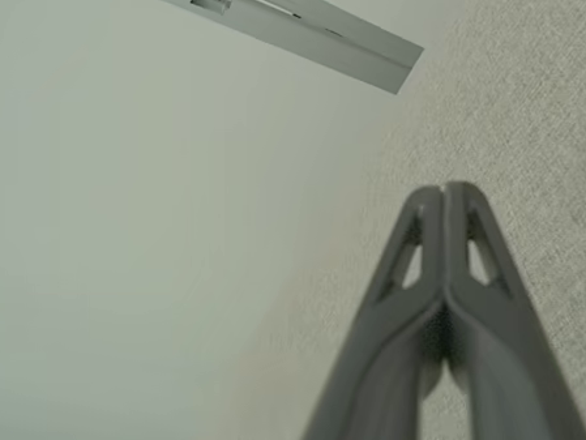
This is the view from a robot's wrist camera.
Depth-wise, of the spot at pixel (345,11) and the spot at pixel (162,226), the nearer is the spot at pixel (345,11).
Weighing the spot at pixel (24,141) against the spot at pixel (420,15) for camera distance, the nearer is the spot at pixel (420,15).
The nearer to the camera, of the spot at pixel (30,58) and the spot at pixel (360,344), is the spot at pixel (360,344).
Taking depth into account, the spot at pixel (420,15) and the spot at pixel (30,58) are forty-three centimetres apart.
